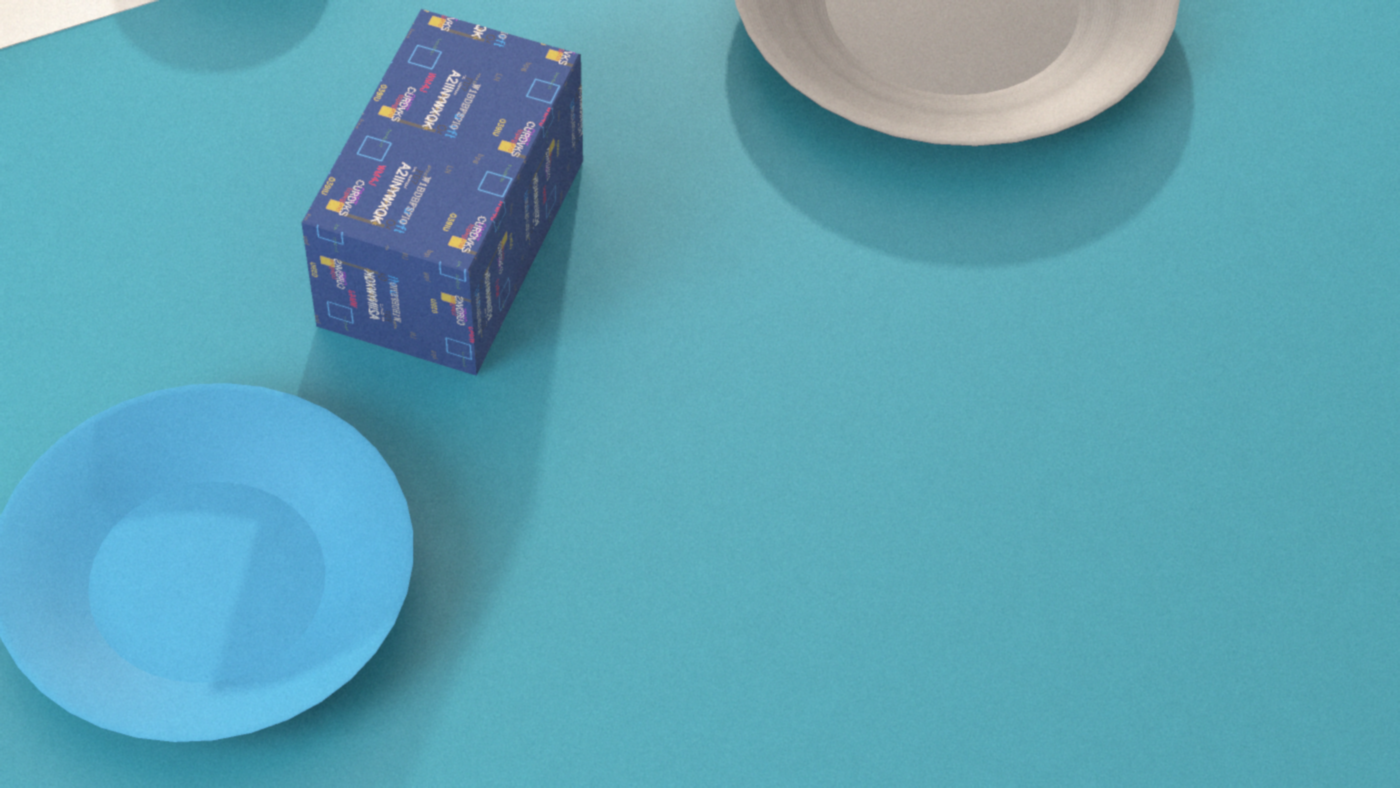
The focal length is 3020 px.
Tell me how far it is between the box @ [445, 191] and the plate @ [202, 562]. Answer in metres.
It's about 0.18 m.
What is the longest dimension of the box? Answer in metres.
close to 0.15 m
